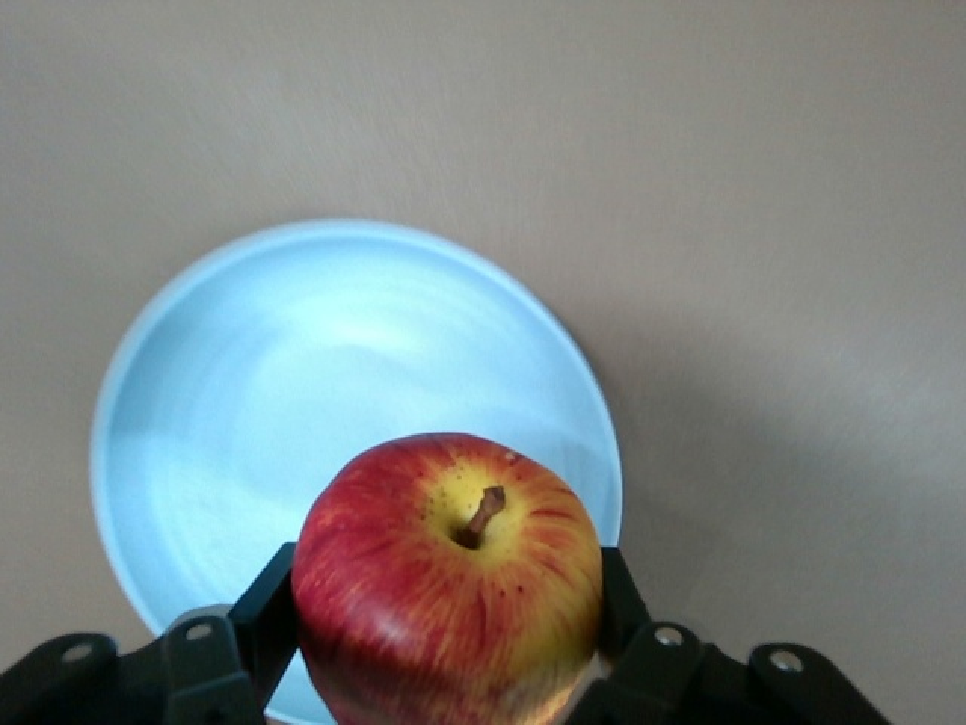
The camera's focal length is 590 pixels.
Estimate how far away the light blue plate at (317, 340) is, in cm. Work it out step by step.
True size ~ 18.5 cm
Edge pixels: (91, 455), (583, 358)
Size in pixels = sqrt((583 - 91)**2 + (455 - 358)**2) = 501 px
Depth = focal length * true size / size in pixels = 590 * 18.5 / 501 = 21.8 cm
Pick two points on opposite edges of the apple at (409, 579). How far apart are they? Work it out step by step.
True size ~ 6.8 cm
Edge pixels: (292, 579), (601, 579)
Size in pixels = 601 - 292 = 309 px
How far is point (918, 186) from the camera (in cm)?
20.9
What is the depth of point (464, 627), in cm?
11.0
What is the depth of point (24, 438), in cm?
23.9
